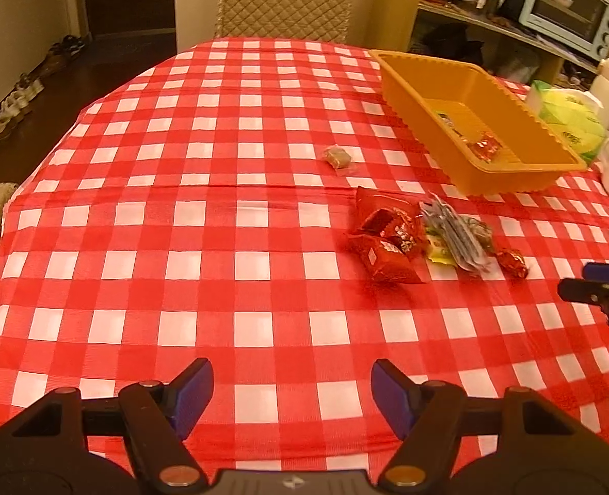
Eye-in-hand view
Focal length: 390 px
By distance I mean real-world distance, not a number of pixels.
**Question:** how far the spot at (300, 0) from the spot at (367, 84)
**Answer:** 0.743 m

**Question:** how far the spot at (503, 68) from the spot at (302, 182)
**Answer:** 1.357 m

**Question:** how far the spot at (190, 207) from the spot at (219, 166)
**Answer:** 0.069 m

